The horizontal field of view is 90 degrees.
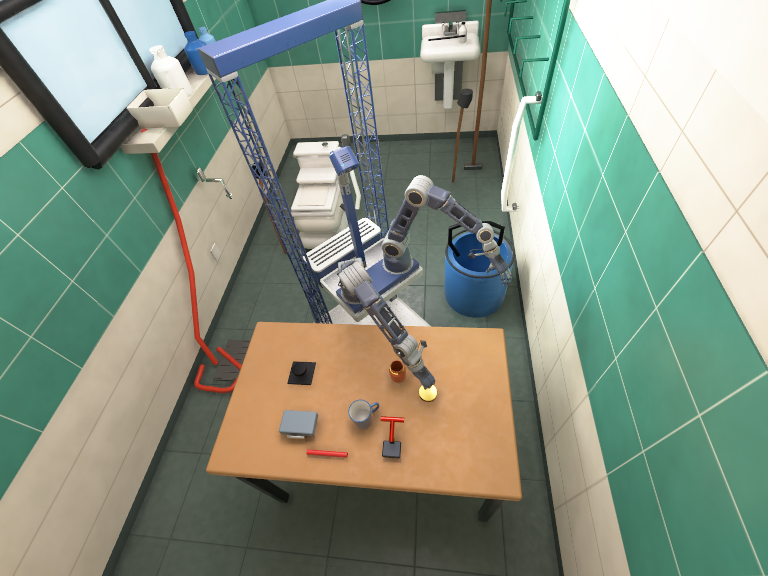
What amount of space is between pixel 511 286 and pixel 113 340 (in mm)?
2584

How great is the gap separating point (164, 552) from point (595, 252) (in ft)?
8.60

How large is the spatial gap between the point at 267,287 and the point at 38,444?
1.75 meters

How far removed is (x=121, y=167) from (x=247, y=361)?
4.220 ft

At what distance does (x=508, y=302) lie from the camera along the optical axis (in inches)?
112.24

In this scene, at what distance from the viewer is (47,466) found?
5.573ft

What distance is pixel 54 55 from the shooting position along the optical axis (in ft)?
5.48

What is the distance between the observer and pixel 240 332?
2928 mm

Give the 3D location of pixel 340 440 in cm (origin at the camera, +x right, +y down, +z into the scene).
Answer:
(-17.2, 60.4, 152.4)

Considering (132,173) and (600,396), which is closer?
(600,396)

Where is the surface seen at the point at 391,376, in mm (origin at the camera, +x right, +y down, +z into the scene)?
(32, 372, 1619)

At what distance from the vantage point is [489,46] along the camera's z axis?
11.405ft

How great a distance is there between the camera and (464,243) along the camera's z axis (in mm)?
2802

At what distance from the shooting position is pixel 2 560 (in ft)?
5.01

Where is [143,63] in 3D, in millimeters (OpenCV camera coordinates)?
(-1334, -1245, 2134)

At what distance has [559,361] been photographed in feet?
6.28

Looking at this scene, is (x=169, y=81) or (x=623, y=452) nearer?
(x=623, y=452)

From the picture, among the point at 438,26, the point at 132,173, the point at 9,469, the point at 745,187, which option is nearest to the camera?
the point at 745,187

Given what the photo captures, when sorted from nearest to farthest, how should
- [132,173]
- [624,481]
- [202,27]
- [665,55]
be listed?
[665,55], [624,481], [132,173], [202,27]

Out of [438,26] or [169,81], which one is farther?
[438,26]

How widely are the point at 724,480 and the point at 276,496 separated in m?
1.90

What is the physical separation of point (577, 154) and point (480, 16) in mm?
2373

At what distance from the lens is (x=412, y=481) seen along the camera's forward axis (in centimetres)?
140.8
